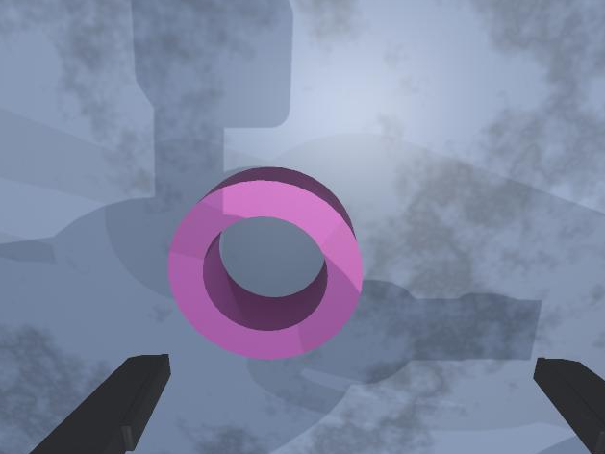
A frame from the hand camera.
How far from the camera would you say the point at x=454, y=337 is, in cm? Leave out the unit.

12.9

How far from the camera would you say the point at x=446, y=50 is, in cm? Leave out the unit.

10.3

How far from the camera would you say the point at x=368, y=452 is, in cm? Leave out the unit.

14.5

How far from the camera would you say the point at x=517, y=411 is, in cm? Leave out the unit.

13.7

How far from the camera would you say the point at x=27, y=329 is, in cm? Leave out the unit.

13.3

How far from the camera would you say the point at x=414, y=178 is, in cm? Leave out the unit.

11.4

